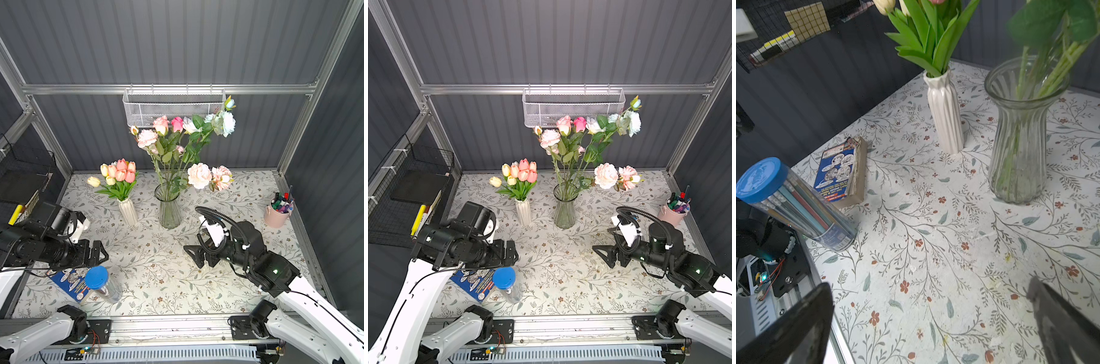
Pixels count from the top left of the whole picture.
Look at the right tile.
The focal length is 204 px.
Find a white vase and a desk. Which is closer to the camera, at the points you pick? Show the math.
White vase: at (945, 119), depth ~ 42.3 cm
Desk: at (967, 252), depth ~ 35.8 cm
Depths: 35.8 < 42.3
Closer to the camera: desk
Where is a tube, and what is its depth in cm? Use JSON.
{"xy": [800, 208], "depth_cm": 30.5}
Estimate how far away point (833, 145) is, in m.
0.644
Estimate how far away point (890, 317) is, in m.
0.329
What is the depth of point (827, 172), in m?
0.535
